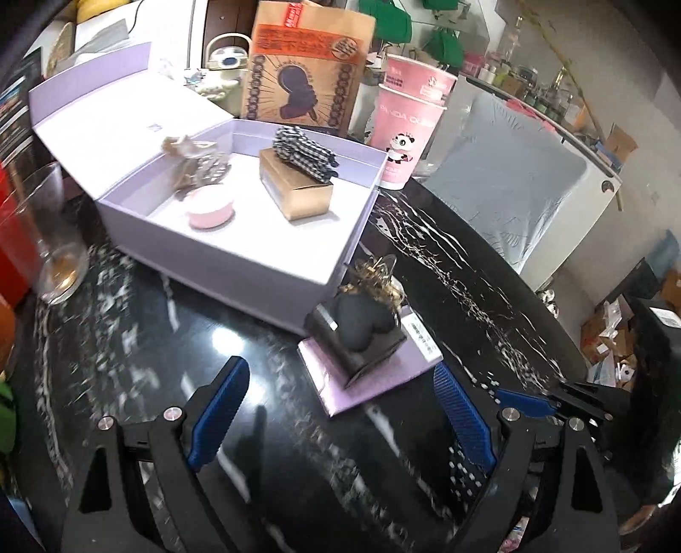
The distance of the brown paper bag @ column 307, row 64 from the checked scrunchie @ column 304, row 151 is about 6.4 inches.
The pink round case @ column 211, row 209 appears at a camera distance of 8.2 inches.
The black heart puff @ column 362, row 326 has a depth from the camera of 5.3 inches.
The depth of the checked scrunchie @ column 304, row 151 exceeds that of the open lilac box @ column 238, row 260 by 3.0 inches.
The gold box @ column 298, row 187 sits 8.6 inches from the camera.
The pink round case @ column 211, row 209 and the gold box @ column 298, row 187 are 3.2 inches apart.
